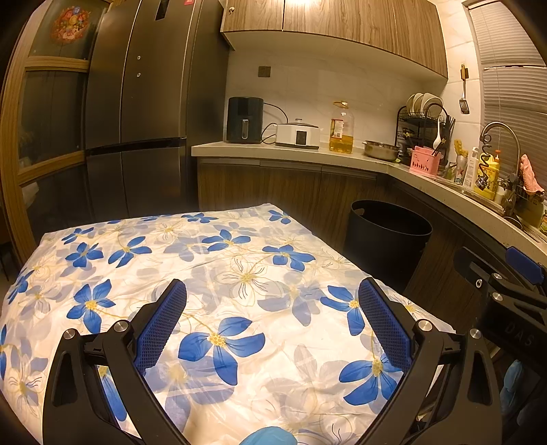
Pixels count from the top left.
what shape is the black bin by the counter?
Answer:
It's round, like an open-topped cylinder.
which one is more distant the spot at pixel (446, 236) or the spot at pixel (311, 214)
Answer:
the spot at pixel (311, 214)
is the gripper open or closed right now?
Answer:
The gripper is open.
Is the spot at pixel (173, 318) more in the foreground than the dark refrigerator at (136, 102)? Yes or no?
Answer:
yes
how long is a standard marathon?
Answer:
A marathon is about 42.195 km long.
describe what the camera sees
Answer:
A kitchen with a table under a blue-flowered cloth in front, a dark fridge on the left, a curved counter with appliances and dishes behind, and black gripper parts at the lower edge.
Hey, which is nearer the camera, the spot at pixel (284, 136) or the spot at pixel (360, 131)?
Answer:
the spot at pixel (284, 136)
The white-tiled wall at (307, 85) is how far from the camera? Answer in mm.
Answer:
around 1260 mm
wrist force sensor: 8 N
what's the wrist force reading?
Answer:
The wrist force sensor reads 8 N.
